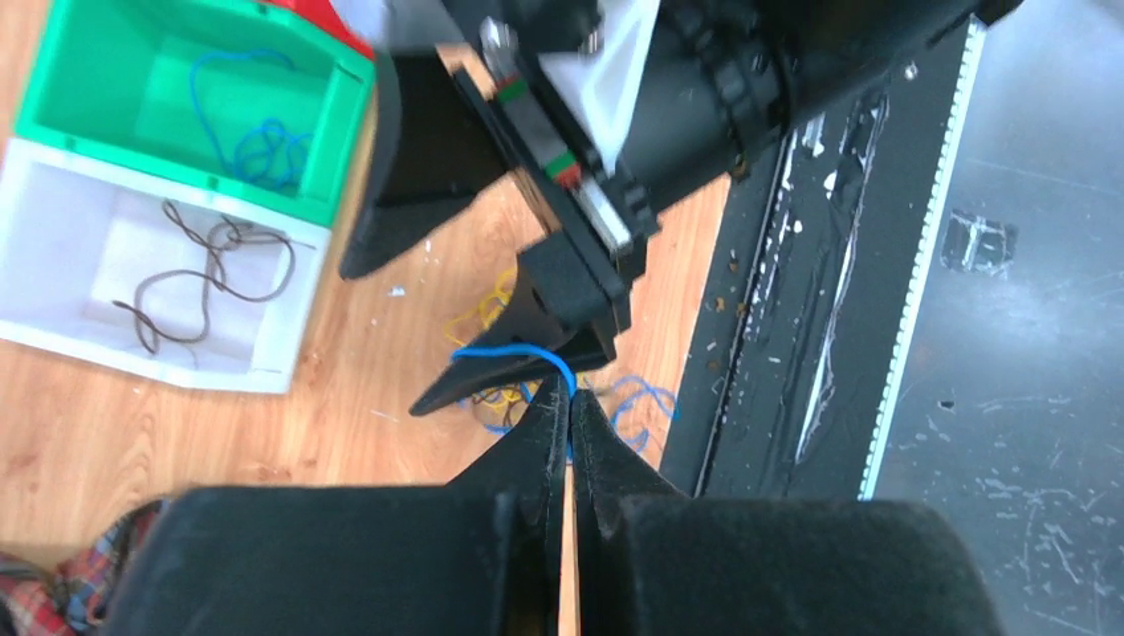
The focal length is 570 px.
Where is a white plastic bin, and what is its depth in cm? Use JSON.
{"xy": [92, 237], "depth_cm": 40.7}
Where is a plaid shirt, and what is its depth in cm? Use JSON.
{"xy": [56, 603], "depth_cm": 37.8}
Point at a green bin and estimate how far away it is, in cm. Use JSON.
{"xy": [158, 69], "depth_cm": 42.3}
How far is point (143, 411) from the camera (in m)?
0.425
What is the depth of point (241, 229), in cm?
42.3
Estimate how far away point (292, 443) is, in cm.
42.9
